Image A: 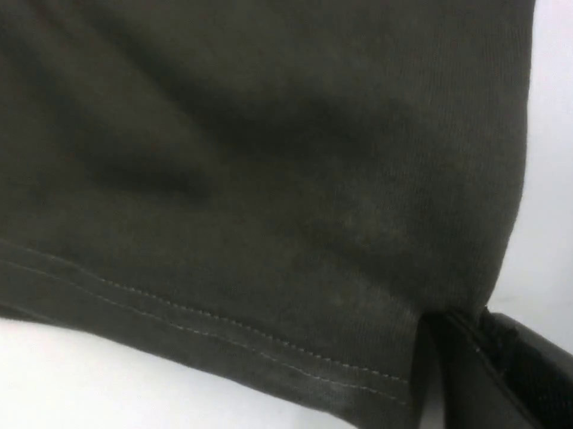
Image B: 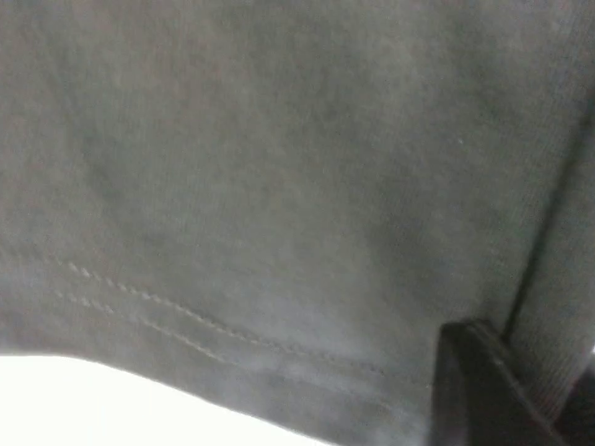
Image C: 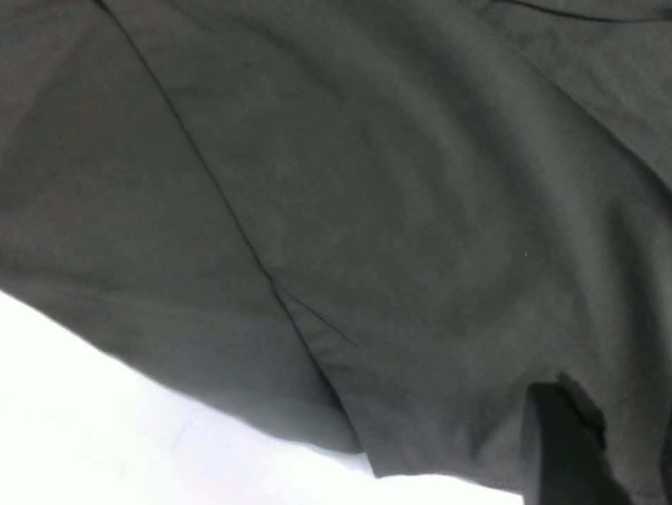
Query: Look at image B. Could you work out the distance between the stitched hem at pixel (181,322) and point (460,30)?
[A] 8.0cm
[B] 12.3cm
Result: [A] 8.0cm
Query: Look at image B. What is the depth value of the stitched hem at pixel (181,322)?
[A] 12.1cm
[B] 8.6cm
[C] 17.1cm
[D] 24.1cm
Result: [A] 12.1cm
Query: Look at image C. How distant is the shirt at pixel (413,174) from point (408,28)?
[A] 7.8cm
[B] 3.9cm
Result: [A] 7.8cm
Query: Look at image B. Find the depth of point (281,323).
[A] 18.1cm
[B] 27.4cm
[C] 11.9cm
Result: [C] 11.9cm
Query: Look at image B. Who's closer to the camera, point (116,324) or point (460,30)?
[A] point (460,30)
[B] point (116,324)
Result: [A] point (460,30)
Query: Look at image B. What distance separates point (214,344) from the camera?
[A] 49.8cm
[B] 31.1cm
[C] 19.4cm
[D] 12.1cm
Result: [D] 12.1cm
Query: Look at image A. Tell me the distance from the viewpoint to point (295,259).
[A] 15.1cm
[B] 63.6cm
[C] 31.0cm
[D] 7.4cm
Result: [A] 15.1cm
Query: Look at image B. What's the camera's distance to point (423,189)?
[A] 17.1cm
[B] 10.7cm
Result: [B] 10.7cm
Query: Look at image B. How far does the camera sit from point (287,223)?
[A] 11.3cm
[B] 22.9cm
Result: [A] 11.3cm
